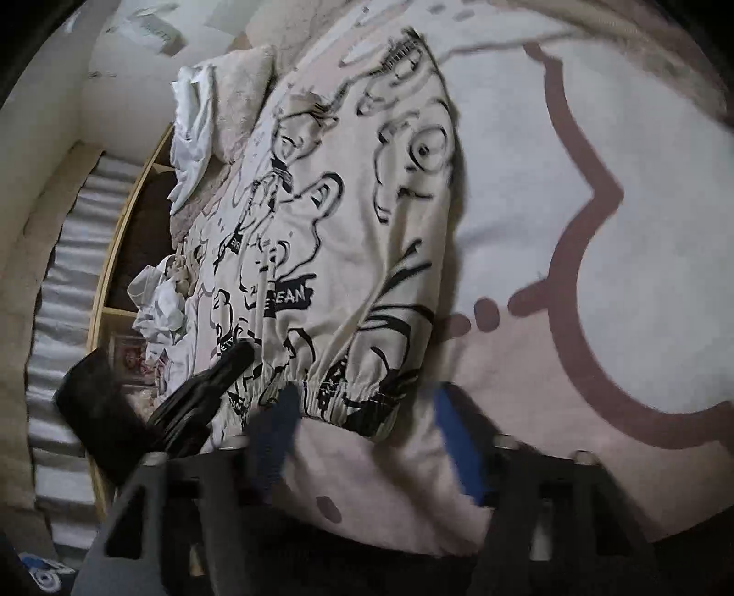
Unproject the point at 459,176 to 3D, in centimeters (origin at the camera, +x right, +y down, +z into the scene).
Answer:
(5.3, -8.1, 14.6)

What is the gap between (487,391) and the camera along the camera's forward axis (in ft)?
0.38

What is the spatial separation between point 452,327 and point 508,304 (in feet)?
0.10

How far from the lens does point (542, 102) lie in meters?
0.11

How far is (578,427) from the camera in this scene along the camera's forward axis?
80 mm

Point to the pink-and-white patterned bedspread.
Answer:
(620, 284)

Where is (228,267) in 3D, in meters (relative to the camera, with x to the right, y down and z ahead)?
(-0.250, -0.083, 0.454)

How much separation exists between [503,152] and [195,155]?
2.766 ft

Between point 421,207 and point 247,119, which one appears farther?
point 247,119

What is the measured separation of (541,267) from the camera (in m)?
0.10

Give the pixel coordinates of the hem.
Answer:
[330,385]

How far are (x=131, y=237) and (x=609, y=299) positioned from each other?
1.19 meters

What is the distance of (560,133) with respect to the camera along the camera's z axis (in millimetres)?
99

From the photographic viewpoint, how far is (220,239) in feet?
1.84

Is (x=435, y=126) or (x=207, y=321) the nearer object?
(x=435, y=126)

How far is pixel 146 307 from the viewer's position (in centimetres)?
62.3

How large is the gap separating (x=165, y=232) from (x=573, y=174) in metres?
1.16

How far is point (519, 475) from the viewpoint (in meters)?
0.07

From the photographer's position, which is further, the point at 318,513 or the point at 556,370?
the point at 318,513
